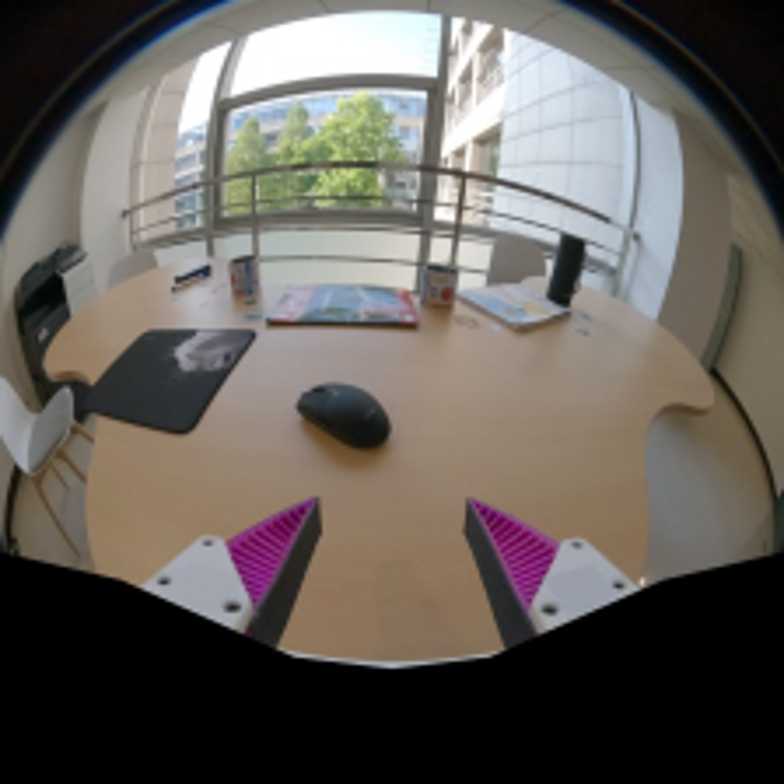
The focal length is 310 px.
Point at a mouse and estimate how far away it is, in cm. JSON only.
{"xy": [351, 414], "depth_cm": 30.5}
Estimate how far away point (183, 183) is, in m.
1.427
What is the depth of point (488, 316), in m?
0.614
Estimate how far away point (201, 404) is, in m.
0.337
